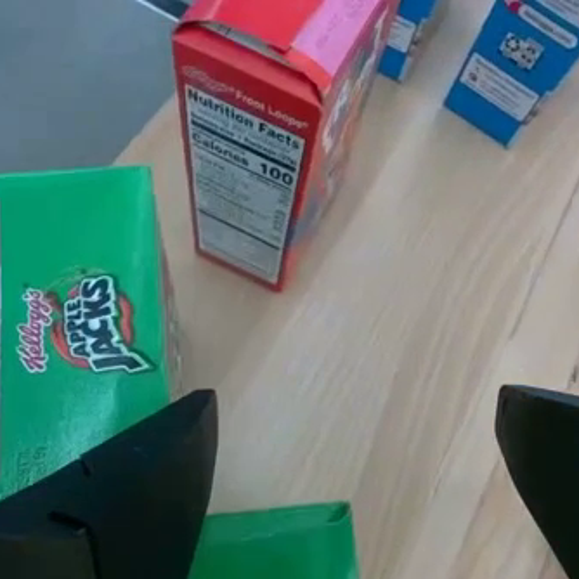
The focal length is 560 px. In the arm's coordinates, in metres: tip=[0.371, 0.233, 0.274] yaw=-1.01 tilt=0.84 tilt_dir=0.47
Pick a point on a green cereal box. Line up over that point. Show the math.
Green cereal box: at (56, 330)
Where the gripper would land: (298, 513)
Gap right in the picture ≈ -0.057 m
Gap up in the picture ≈ 0.013 m
Picture right, in the arm's axes = (cos(yaw), sin(yaw)) = (cos(-1.01), sin(-1.01)) = (0.532, -0.847)
Picture up, in the arm's axes = (-sin(yaw), cos(yaw)) = (0.847, 0.532)
Move = gap right × picture right + gap up × picture up = -0.057 × (0.532, -0.847) + 0.013 × (0.847, 0.532) = (-0.019, 0.055) m
Goal = tip + move = (0.371, 0.233) + (-0.019, 0.055) = (0.352, 0.288) m
Distance to move = √((-0.019)² + 0.055²) = 0.058 m
Lined up to begin with (within 0.02 m)? 0.058 ≥ 0.02, so no
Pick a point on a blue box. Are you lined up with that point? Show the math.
Blue box: at (403, 45)
Where the gripper would land: (298, 513)
Gap right in the picture ≈ 0.046 m
Gap up in the picture ≈ 0.210 m
Picture right, in the arm's axes = (cos(yaw), sin(yaw)) = (cos(-1.01), sin(-1.01)) = (0.532, -0.847)
Picture up, in the arm's axes = (-sin(yaw), cos(yaw)) = (0.847, 0.532)
Move = gap right × picture right + gap up × picture up = 0.046 × (0.532, -0.847) + 0.210 × (0.847, 0.532) = (0.202, 0.073) m
Goal = tip + move = (0.371, 0.233) + (0.202, 0.073) = (0.573, 0.306) m
Distance to move = √(0.202² + 0.073²) = 0.215 m
Lined up (within 0.02 m)? 0.215 ≥ 0.02, so no
